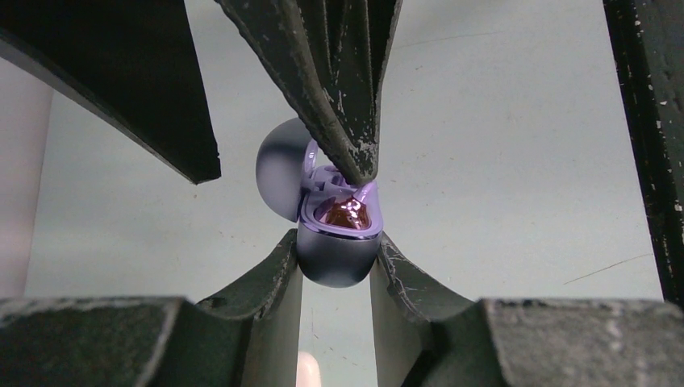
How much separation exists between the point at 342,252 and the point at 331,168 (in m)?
0.027

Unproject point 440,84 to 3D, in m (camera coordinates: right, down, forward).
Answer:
(0.101, -0.116, 0.367)

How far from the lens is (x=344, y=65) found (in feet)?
0.296

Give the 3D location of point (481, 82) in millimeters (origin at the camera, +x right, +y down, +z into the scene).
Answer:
(141, -115, 357)

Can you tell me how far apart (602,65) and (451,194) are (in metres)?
0.191

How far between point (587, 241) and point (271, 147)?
0.316m

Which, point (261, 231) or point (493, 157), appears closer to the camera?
point (493, 157)

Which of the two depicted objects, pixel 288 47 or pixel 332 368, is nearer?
pixel 288 47

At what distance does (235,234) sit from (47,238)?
0.277 meters

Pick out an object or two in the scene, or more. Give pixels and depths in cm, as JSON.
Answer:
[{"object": "dark lavender charging case", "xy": [339, 256], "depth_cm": 10.8}, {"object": "glossy purple earbud", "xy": [348, 213], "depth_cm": 10.8}]

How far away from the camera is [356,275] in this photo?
94mm

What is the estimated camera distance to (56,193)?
46.2 centimetres

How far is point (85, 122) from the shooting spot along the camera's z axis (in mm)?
473

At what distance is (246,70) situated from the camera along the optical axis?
42.7cm

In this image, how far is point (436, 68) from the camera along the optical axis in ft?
1.217

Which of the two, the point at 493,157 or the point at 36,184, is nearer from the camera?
the point at 493,157

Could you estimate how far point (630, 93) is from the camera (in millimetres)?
325

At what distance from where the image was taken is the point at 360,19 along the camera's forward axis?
90 mm
